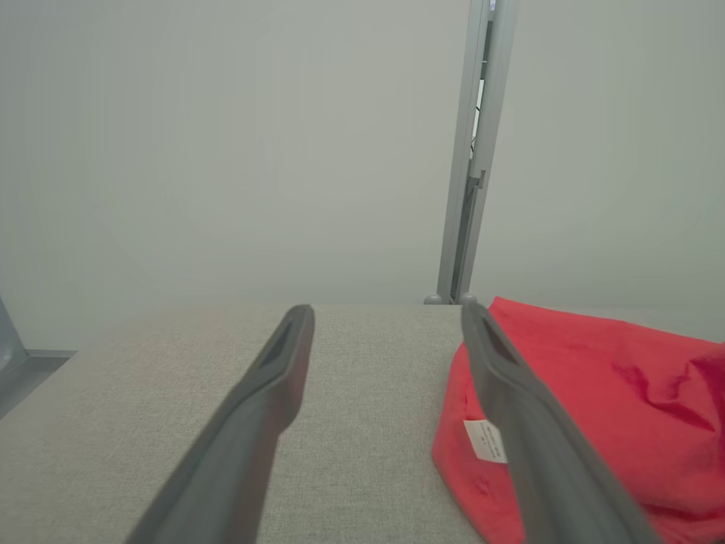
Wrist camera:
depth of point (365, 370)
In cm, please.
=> 35.7 cm from the camera.
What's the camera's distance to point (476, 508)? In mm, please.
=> I'd estimate 218 mm.
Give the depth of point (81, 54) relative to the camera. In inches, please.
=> Roughly 24.8 in from the viewpoint.
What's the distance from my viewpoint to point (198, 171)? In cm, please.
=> Approximately 70.5 cm.
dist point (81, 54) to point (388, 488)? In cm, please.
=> My estimate is 79.2 cm.
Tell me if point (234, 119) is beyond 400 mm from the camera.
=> Yes
